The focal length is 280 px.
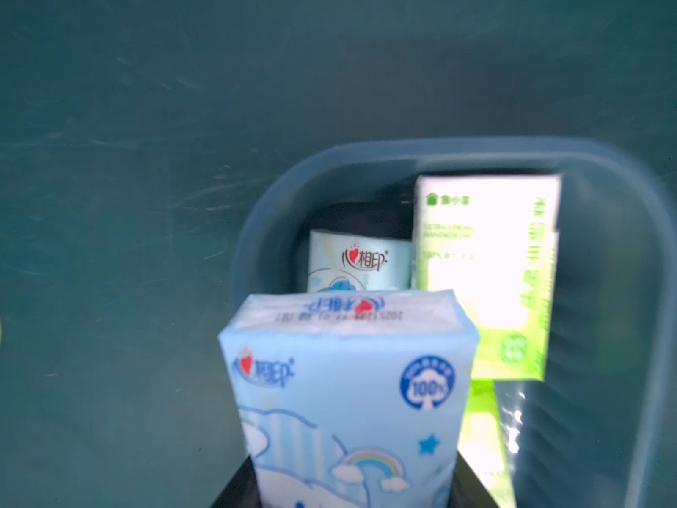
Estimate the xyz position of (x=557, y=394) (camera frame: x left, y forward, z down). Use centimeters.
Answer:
(-11.8, 13.8, 7.0)

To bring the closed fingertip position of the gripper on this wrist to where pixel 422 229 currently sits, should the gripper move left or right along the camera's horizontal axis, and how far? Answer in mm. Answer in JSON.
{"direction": "right", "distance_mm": 27}

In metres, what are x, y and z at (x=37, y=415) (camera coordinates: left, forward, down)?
(0.193, 0.191, 0.097)

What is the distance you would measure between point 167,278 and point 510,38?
0.740 feet

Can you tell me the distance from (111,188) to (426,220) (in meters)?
0.17

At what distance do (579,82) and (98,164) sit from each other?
0.861 ft

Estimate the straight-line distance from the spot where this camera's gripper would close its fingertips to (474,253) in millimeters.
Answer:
75

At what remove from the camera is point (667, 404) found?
16.6 cm

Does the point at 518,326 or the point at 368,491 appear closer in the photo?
the point at 368,491

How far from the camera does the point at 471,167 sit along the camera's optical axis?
0.11m

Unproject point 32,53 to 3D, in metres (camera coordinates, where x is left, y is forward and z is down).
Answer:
(0.154, 0.164, -0.095)

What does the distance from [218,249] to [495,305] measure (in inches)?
5.80

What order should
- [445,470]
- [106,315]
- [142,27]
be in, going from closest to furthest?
[445,470] < [142,27] < [106,315]

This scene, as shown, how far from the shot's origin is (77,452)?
0.19 meters

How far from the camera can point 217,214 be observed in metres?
0.17

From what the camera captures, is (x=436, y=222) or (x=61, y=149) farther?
(x=61, y=149)

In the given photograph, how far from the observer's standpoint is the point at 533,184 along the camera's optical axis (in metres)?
0.10

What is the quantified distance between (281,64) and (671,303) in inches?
7.71

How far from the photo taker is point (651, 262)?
0.10 meters

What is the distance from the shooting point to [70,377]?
18.6 centimetres

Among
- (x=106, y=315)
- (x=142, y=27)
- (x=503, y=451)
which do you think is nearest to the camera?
(x=503, y=451)

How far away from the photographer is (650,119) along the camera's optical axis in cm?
14.8

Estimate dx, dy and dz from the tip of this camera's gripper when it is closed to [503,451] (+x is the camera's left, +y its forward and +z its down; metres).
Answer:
(-0.079, 0.045, 0.040)

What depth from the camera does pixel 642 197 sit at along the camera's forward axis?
0.09 meters

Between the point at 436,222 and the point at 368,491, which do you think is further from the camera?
the point at 436,222

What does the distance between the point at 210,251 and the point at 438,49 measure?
0.16m

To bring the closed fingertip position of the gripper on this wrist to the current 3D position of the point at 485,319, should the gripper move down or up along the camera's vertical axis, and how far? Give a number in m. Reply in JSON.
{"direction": "up", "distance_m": 0.032}
